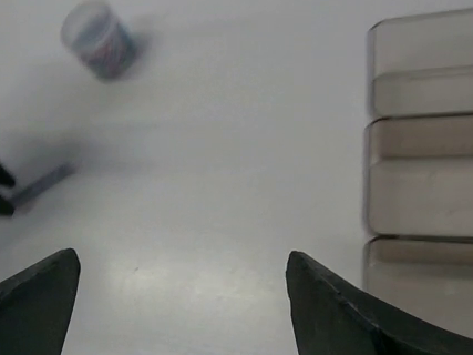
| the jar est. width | 2.9 inches |
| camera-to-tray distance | 11.8 inches |
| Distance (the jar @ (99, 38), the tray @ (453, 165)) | 12.7 inches |
